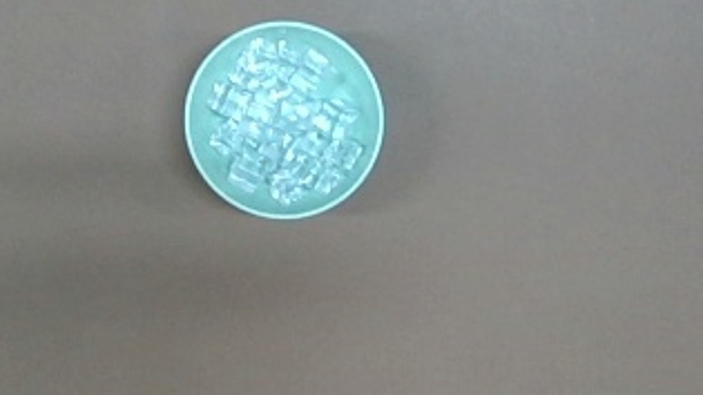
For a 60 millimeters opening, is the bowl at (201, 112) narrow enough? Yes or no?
No
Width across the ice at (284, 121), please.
Around 97 millimeters
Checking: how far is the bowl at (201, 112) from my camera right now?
Around 603 millimeters
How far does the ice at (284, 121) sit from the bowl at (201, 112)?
Around 59 millimeters
